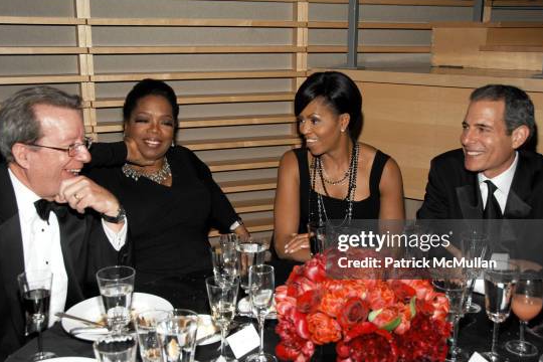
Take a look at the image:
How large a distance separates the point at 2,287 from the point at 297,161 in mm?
1555

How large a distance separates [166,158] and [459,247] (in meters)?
1.48

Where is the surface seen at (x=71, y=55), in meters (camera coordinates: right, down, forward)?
(-1.34, -0.84, 3.63)

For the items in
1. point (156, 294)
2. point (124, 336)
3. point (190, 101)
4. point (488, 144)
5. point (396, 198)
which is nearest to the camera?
point (124, 336)

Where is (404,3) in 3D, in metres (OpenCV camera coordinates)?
(1.09, -1.45, 4.43)

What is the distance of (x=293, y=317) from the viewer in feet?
4.08

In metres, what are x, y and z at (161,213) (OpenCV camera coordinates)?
(-0.53, 0.16, 2.61)

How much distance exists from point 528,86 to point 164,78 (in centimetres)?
228

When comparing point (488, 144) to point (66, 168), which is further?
point (488, 144)

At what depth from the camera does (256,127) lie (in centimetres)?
427

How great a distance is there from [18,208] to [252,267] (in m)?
0.96

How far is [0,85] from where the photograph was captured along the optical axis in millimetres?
3526

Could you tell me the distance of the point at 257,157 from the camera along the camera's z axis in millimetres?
4312

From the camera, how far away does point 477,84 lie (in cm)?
307

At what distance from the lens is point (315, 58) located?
4.26 meters

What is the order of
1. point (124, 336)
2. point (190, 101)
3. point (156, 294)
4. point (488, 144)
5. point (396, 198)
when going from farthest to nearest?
point (190, 101) > point (396, 198) > point (488, 144) > point (156, 294) > point (124, 336)

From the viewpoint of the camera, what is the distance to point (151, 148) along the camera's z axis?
2595mm

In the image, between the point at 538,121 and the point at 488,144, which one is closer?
the point at 488,144

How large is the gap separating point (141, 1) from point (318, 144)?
5.88ft

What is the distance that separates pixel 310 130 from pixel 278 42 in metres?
1.63

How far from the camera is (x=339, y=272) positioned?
4.56ft

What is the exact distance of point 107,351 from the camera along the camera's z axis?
1.17m

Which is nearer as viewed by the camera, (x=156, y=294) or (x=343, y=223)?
(x=156, y=294)
